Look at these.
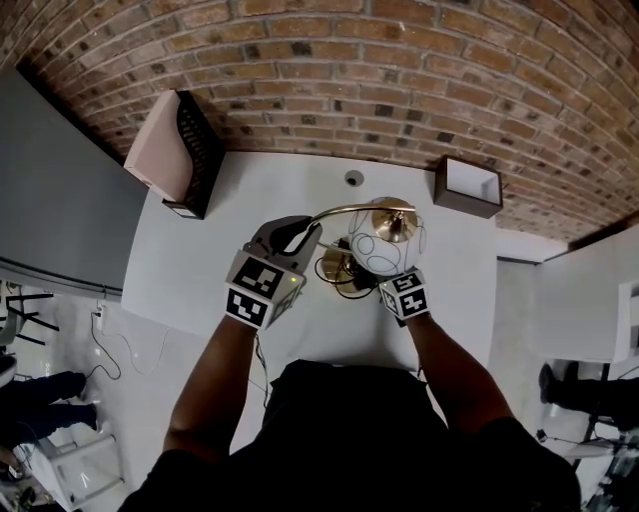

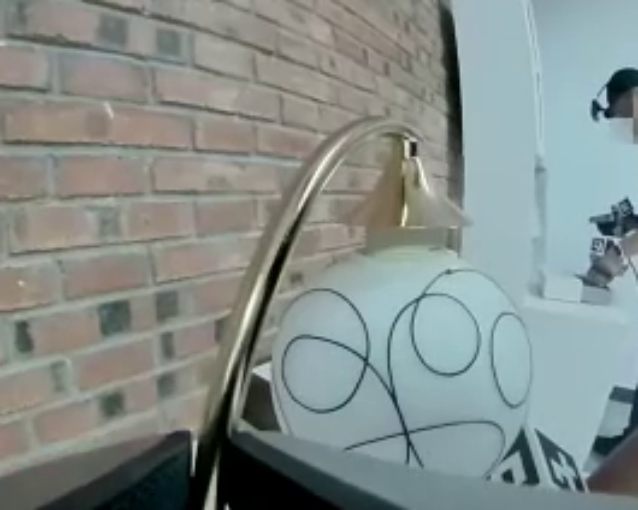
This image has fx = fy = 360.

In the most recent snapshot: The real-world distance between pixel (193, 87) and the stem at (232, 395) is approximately 45.8 centimetres.
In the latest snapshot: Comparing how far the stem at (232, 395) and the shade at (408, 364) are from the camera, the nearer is the stem.
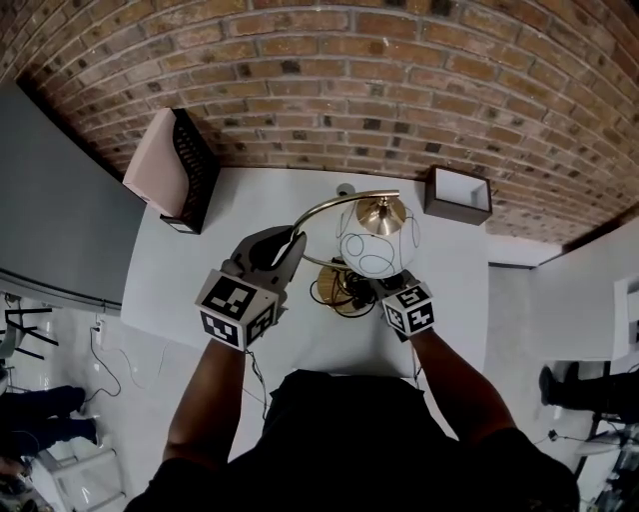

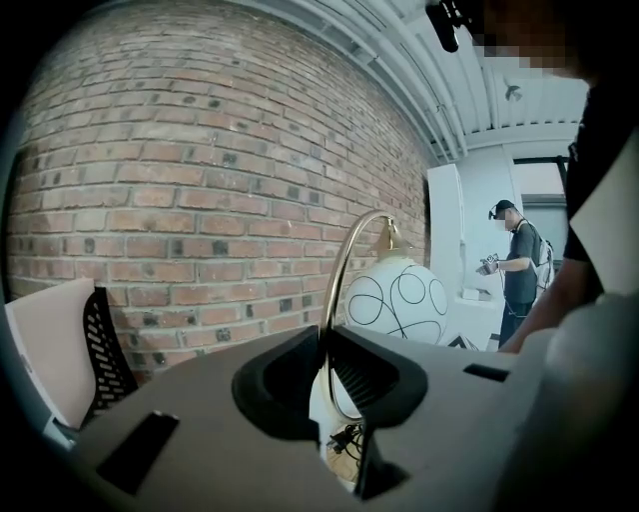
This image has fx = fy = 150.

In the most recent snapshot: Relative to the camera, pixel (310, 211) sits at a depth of 48.4 centimetres.
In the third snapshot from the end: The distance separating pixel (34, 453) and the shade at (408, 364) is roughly 43.3 centimetres.
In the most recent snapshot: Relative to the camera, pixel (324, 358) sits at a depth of 9.5 centimetres.
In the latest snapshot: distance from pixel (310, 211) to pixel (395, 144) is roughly 91.0 centimetres
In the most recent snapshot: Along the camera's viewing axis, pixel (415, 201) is 103.9 centimetres out.
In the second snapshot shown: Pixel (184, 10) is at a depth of 41.4 centimetres.
